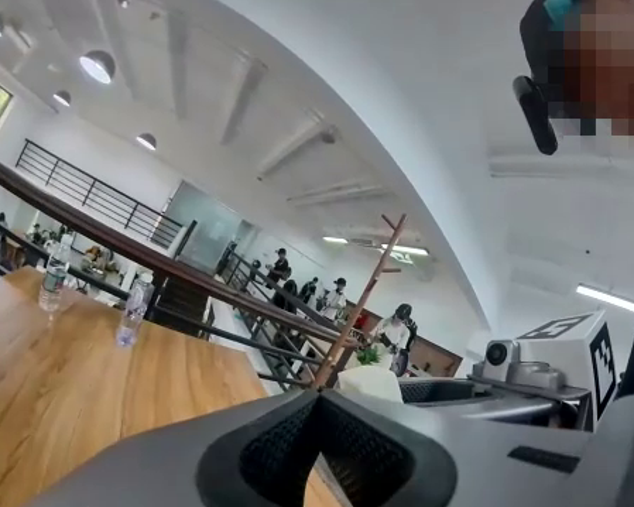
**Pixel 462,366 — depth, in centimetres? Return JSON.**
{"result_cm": 313.1}

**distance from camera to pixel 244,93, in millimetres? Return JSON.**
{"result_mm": 3335}

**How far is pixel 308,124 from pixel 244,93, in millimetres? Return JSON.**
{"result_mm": 1320}

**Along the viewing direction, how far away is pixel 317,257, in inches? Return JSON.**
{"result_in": 233.4}

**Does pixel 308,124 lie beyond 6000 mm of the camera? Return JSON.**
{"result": false}

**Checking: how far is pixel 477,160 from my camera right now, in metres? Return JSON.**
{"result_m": 1.932}

